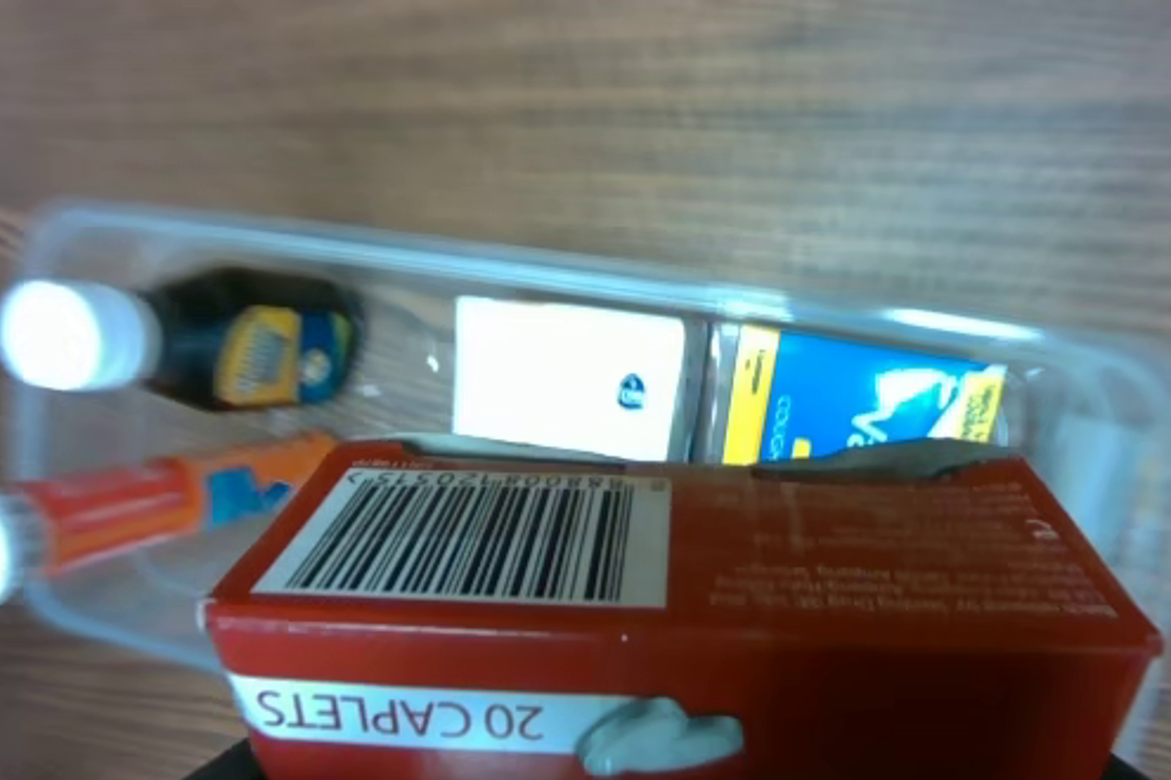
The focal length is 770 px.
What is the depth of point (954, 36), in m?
0.25
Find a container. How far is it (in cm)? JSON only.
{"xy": [1096, 459], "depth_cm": 20.0}
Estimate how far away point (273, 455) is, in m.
0.28
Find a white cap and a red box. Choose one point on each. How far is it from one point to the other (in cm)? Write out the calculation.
White cap: at (76, 329), depth ~ 20.3 cm
Red box: at (568, 653), depth ~ 5.4 cm
Offset across the image ~ 15.5 cm
Depth offset = 20.3 - 5.4 = 14.9 cm
Distance = sqrt(offset across the image**2 + depth offset**2) = sqrt(15.5**2 + 14.9**2) = 21.5 cm
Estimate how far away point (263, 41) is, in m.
0.31
